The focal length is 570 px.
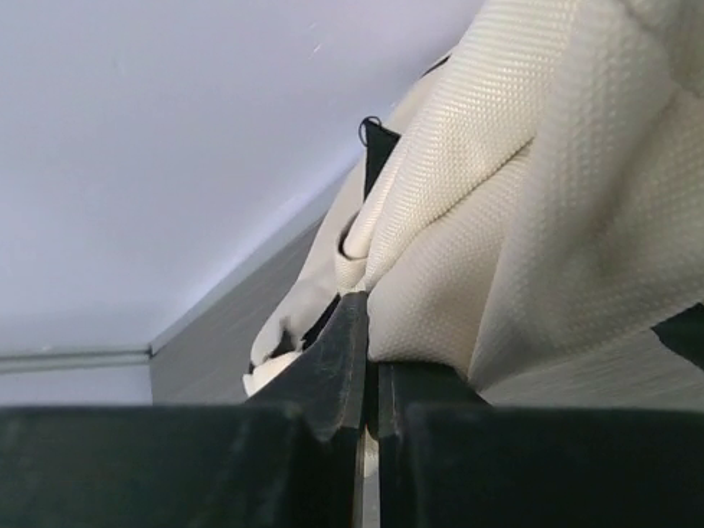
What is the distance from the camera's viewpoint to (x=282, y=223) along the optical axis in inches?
24.07

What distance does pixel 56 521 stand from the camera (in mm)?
31

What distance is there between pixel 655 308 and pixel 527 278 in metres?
0.02

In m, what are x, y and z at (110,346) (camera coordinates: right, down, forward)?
(-0.385, 0.130, 0.927)

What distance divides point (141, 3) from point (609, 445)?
334 millimetres

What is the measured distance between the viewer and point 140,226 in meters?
0.55

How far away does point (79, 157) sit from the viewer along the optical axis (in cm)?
42.4

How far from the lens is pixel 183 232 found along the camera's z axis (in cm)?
58.4

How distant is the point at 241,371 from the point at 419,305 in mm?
604

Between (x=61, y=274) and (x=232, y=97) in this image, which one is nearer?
(x=232, y=97)

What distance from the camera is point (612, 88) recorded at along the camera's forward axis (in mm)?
77

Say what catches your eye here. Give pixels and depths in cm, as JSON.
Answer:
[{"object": "cream cloth", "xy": [542, 169], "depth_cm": 8.6}]

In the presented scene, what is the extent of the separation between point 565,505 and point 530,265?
6.3 cm

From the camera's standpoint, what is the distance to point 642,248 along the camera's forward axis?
92 mm

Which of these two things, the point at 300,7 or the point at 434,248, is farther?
the point at 300,7

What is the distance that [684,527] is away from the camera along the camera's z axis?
0.03 metres

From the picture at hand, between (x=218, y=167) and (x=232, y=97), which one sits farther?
(x=218, y=167)

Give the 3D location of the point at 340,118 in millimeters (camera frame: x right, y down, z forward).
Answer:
(-9, -116, 446)
